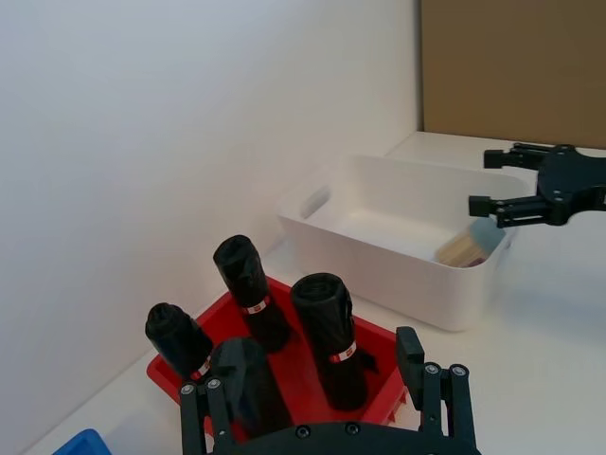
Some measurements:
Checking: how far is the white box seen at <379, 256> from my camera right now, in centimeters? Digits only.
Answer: 42.7
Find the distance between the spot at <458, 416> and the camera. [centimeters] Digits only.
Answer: 14.4
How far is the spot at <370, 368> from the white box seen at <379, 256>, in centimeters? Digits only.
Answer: 12.2
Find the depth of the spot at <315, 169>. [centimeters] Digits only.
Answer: 68.9
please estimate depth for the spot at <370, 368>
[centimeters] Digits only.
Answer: 40.3
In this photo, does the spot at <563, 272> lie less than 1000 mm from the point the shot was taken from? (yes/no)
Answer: Yes
